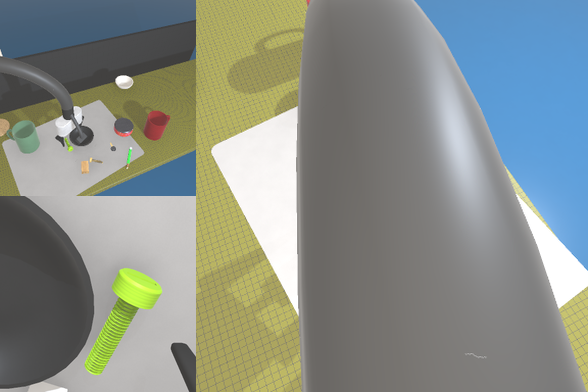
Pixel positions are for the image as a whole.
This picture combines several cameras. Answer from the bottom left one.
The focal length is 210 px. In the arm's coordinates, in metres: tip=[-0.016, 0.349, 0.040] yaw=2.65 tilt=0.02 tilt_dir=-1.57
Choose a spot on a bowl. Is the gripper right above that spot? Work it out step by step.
Bowl: pixel (4, 290)
Going straight down, the gripper lands at: (76, 325)
Error right in the picture ≈ -0.039 m
Error up in the picture ≈ 0.012 m
Picture right, in the arm's axes = (cos(yaw), sin(yaw)) = (cos(2.65), sin(2.65)) = (-0.882, 0.472)
Picture up, in the arm's axes = (-sin(yaw), cos(yaw)) = (-0.472, -0.882)
Move = error right · picture right + error up · picture up = -0.039 · (-0.882, 0.472) + 0.012 · (-0.472, -0.882) = (0.029, -0.029) m
Goal = tip + move = (-0.016, 0.349) + (0.029, -0.029) = (0.013, 0.320) m
Distance to move = √(0.029² + (-0.029)²) = 0.041 m
Lined up (within 0.02 m)? 0.041 ≥ 0.02, so no
